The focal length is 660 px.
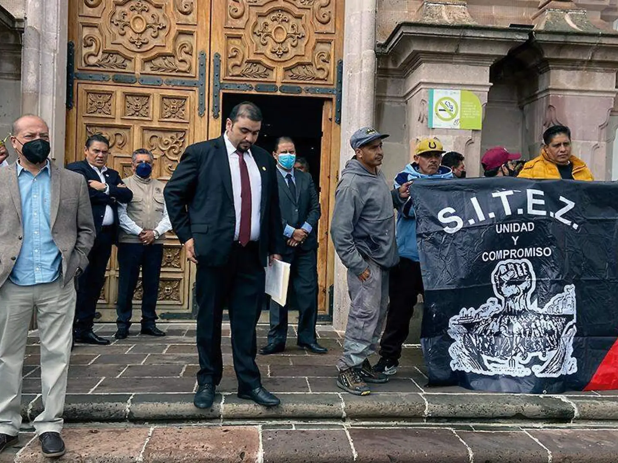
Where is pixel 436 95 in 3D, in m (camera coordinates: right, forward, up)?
(1.40, 7.27, 1.50)

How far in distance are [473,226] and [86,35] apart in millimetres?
5366

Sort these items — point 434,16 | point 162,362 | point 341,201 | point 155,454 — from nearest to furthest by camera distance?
point 155,454
point 341,201
point 162,362
point 434,16

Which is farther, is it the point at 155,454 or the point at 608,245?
the point at 608,245

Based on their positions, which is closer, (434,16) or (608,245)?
(608,245)

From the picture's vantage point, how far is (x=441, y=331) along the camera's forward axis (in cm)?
538

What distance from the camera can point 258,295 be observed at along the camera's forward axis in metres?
4.87

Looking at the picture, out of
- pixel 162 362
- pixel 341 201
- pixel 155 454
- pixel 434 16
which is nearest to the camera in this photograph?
pixel 155 454

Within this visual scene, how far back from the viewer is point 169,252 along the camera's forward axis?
27.2ft

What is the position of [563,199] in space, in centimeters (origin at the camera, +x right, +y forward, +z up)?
(215, 551, 27)

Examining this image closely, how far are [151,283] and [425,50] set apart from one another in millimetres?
3883

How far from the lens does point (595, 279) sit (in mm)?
5461

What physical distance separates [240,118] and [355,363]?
6.86 feet

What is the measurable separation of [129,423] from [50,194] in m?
1.69

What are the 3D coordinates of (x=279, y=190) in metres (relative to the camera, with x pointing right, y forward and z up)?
(-0.29, 6.64, 0.41)

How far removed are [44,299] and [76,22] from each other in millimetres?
4992

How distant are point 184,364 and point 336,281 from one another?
8.30ft

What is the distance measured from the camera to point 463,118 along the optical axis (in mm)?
7291

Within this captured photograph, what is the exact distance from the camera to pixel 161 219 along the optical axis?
23.7ft

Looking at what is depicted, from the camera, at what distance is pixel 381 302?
5359 millimetres

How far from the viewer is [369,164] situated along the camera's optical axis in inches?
207

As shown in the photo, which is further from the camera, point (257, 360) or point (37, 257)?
point (257, 360)

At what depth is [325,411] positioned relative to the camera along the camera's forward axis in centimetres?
484
